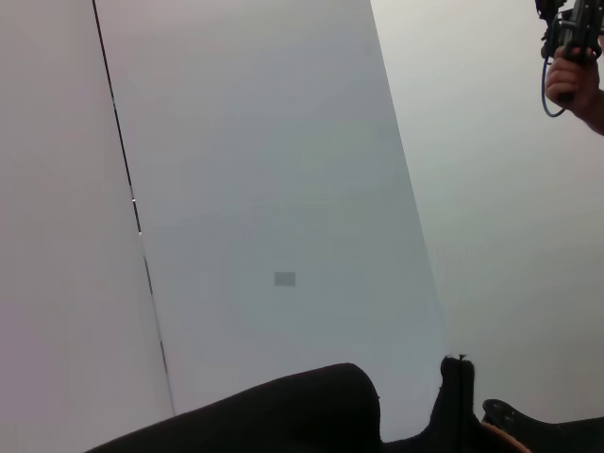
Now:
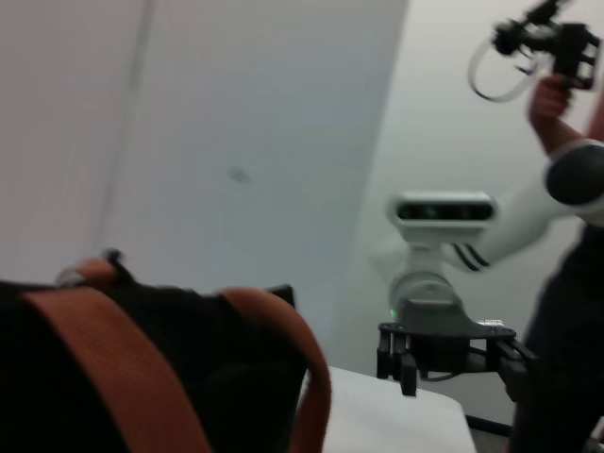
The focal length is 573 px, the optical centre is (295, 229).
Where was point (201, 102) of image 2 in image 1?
[219, 220]
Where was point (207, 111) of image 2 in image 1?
[228, 227]
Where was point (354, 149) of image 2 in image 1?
[394, 201]
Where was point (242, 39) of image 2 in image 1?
[234, 141]
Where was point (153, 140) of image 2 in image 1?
[186, 278]
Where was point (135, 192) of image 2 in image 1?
[188, 340]
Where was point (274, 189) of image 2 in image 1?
[328, 277]
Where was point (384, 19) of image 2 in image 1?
[368, 61]
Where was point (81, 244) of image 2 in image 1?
[154, 420]
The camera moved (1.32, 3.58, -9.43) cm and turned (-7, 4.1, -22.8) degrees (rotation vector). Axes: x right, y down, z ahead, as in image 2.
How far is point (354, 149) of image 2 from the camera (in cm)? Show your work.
Same point in image 1: (394, 201)
Lens distortion: small
Corrected for the turn = (394, 201) rotated by (7, -4.1, 22.8) degrees = (371, 165)
Shift in x = 371 - 354 = 17 px
Pixels from centre = 371 - 295 = 76 px
Depth = (focal length * move right - pixels from centre * move ahead) / shift = (573 * 1.32 - 76 * (-9.43)) / 17 = (756.36 - (-716.68)) / 17 = 1473.04 / 17 = 86.6 cm
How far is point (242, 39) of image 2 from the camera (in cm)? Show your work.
Same point in image 1: (234, 141)
Lens distortion: small
Corrected for the turn = (234, 141) rotated by (7, -4.1, 22.8) degrees = (245, 43)
Shift in y = 43 - 39 = 4 px, too small to triangulate
Depth ≈ 89.3 cm
